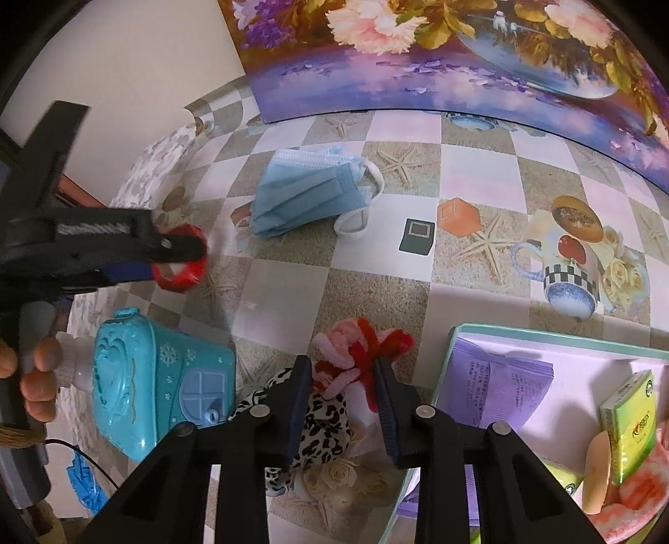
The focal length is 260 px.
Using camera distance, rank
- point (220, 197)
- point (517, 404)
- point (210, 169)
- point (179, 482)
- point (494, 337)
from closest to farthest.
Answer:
point (179, 482) < point (517, 404) < point (494, 337) < point (220, 197) < point (210, 169)

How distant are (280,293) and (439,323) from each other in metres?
0.11

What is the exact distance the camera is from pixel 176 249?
0.14 metres

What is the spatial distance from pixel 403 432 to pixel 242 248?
185 millimetres

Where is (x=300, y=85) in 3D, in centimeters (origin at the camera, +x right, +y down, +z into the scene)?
(-4.0, -22.1, 20.3)

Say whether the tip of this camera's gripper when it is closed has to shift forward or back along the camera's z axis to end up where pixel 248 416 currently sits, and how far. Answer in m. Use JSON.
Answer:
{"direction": "back", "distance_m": 0.058}

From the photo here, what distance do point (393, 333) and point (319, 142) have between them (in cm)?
19.3

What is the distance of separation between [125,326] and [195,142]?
0.36 m

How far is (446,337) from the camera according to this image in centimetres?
13.6

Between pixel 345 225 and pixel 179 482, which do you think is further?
pixel 345 225

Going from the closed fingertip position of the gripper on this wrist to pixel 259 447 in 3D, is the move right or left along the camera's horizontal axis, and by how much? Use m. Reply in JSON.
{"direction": "left", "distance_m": 0.024}

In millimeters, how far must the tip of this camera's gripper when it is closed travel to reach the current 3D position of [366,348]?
17

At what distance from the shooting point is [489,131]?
16.6 cm

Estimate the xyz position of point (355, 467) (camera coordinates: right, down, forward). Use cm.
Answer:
(1.0, 10.3, 12.8)

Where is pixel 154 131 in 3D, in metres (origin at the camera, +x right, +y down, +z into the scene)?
(-0.439, -0.389, 0.397)

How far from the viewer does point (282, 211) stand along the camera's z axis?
17.4cm

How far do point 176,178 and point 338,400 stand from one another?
0.37 meters

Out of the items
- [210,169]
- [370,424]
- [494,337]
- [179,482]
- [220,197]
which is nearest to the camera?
[179,482]

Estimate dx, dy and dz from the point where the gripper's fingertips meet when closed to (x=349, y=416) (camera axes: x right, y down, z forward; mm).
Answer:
(5, 36, 10)

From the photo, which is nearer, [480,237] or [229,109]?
[480,237]

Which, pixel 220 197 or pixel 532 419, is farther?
pixel 220 197

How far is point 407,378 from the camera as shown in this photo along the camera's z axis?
0.448 feet

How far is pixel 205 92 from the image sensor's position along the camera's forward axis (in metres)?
0.26

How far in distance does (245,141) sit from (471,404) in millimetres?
337

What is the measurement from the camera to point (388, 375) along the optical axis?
99mm

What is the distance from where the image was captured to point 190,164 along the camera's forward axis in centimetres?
29.3

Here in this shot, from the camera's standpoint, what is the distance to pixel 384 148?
0.19 metres
